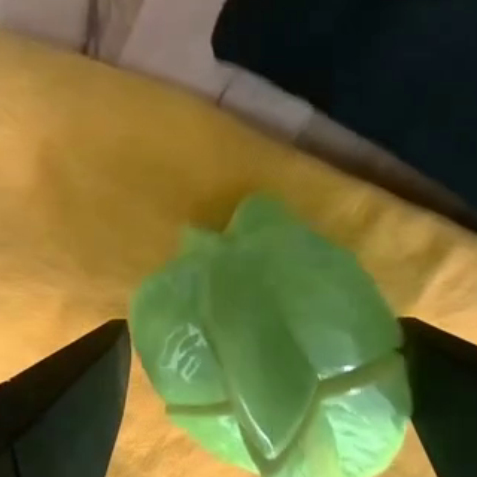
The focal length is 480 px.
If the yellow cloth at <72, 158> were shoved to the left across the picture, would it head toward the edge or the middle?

the edge

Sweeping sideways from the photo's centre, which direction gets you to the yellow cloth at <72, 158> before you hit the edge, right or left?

left

